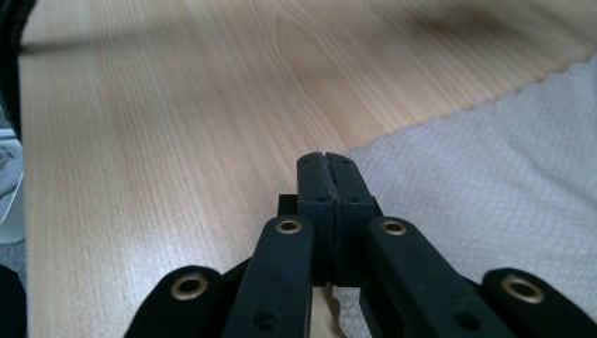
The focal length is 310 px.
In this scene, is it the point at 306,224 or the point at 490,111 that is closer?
the point at 306,224

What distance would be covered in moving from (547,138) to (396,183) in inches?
3.14

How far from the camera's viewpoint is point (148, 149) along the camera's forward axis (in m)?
0.133

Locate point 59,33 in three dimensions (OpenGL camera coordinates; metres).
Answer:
(-0.134, 0.076, -0.170)

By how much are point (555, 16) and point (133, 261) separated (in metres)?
0.268

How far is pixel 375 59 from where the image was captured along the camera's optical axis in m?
0.166

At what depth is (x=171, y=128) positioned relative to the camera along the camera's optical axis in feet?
0.458

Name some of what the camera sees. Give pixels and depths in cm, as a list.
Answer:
- cloth [493, 162]: 13.5 cm

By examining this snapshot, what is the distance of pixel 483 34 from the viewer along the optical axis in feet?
0.591

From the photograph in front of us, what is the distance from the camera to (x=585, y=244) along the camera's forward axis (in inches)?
4.61

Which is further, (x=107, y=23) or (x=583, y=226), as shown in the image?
(x=107, y=23)

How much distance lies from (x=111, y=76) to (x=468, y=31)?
0.201 meters

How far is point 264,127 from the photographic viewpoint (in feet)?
0.463

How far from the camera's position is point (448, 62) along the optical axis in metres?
0.167

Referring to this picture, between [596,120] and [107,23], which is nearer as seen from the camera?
[596,120]

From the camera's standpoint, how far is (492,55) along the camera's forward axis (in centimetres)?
17.1

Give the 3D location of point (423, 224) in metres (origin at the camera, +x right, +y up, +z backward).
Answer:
(0.049, -0.022, -0.119)

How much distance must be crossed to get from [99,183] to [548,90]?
0.219 meters
